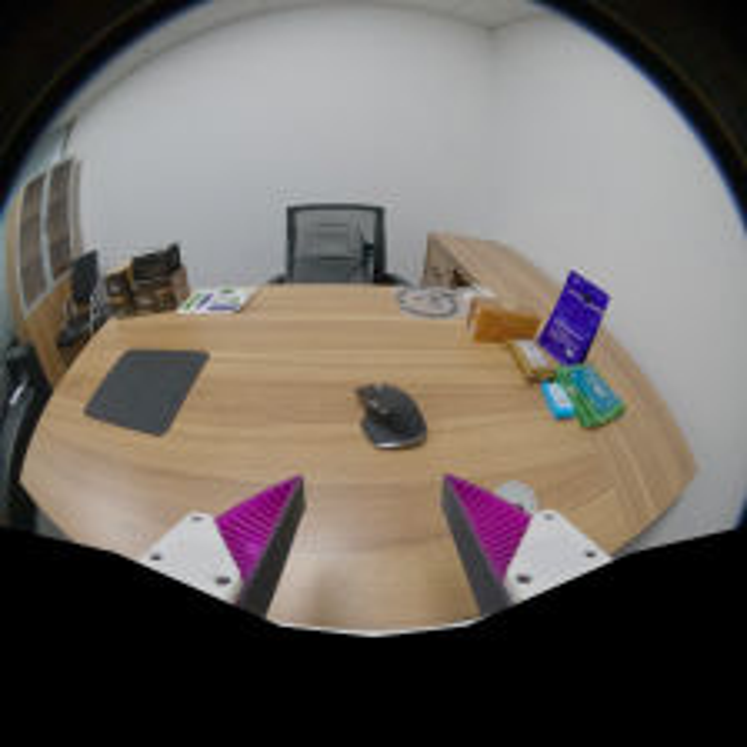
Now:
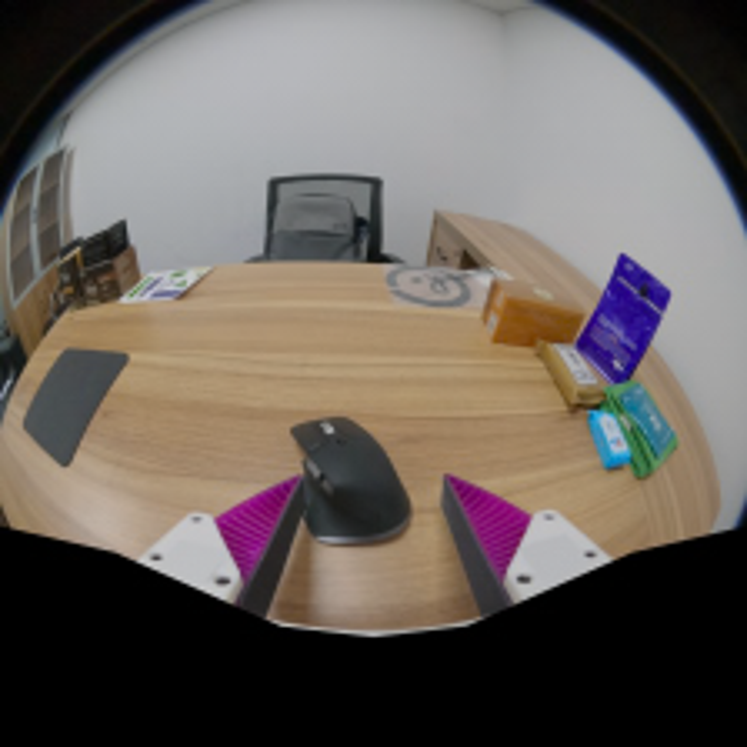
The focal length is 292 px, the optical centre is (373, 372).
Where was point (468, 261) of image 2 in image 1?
[457, 279]
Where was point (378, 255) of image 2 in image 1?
[382, 274]
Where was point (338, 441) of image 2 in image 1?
[386, 391]
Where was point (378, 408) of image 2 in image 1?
[402, 380]
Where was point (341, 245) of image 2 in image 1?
[353, 267]
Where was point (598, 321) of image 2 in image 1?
[554, 322]
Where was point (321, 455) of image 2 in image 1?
[379, 396]
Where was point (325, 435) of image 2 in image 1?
[376, 390]
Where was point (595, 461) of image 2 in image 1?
[546, 414]
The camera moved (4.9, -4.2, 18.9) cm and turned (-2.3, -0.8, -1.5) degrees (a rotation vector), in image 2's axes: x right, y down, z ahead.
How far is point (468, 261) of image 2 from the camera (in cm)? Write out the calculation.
In image 1: (457, 279)
Lens distortion: too large to triangulate
Depth ≈ 90.2 cm
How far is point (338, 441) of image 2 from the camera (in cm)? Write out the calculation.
In image 1: (386, 391)
Lens distortion: small
With the camera's turn undone = (386, 391) rotated by (2.3, 0.8, 1.5) degrees = (390, 380)
Disparity in y = 380 − 441 = -61 px
Pixels from centre = 380 − 372 = 8 px
Depth = (focal length × move down − pixels from centre × move ahead) / disparity = (292 × (-4.2) − 8 × 18.9) / (-61) = (-1226.4 − 151.2) / (-61) = -1377.6 / (-61) = 22.6 cm
